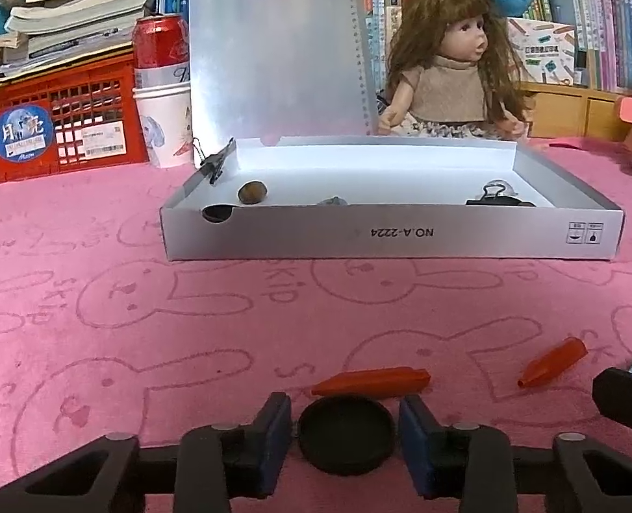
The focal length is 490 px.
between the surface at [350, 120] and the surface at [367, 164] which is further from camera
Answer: The surface at [350, 120]
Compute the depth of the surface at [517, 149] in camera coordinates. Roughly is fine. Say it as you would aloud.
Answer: Four hundred seventy-three millimetres
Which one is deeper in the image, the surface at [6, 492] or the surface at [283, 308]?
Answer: The surface at [283, 308]
